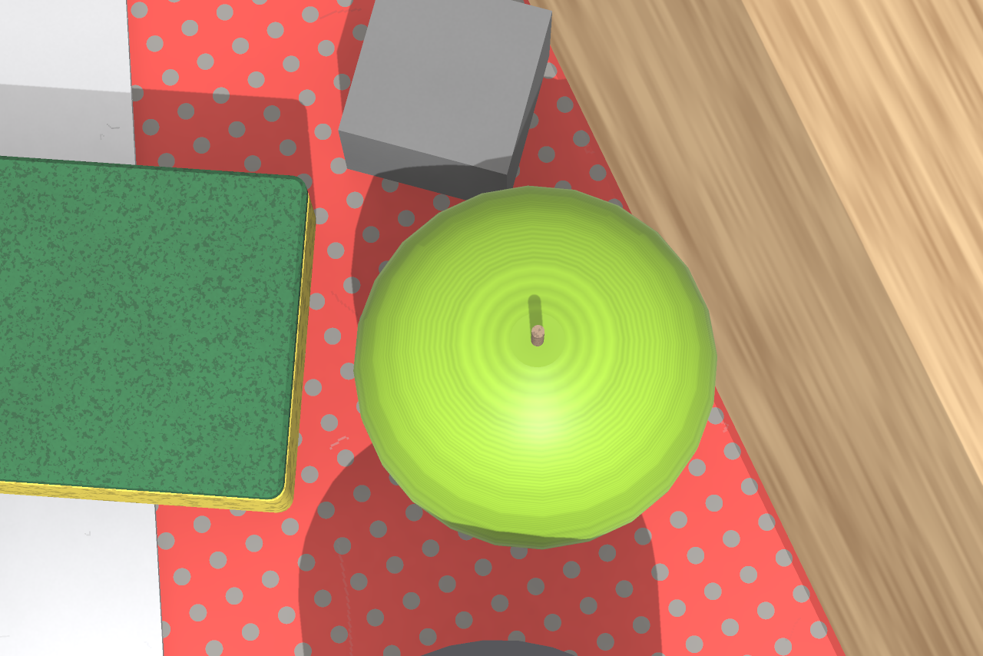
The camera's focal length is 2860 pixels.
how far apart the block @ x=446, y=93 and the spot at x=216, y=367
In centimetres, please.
7.5
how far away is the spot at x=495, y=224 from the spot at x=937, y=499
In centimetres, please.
76.3
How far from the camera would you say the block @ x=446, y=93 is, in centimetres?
59.6
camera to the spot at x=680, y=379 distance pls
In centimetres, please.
56.5
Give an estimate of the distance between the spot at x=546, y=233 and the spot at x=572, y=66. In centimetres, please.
77.4
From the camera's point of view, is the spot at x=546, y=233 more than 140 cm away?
no
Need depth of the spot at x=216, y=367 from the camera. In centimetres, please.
58.7
